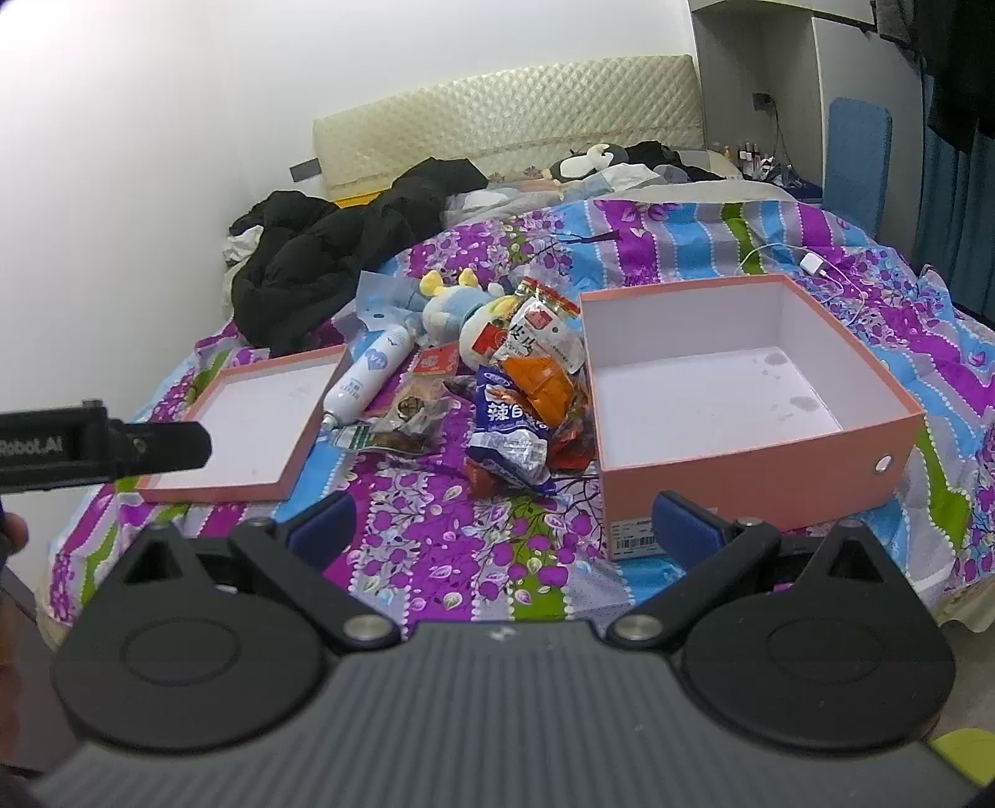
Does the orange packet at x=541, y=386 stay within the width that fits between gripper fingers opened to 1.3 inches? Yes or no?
No
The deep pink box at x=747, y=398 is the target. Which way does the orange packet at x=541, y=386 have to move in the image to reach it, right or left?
Right
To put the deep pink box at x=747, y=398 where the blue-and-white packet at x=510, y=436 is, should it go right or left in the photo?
Left
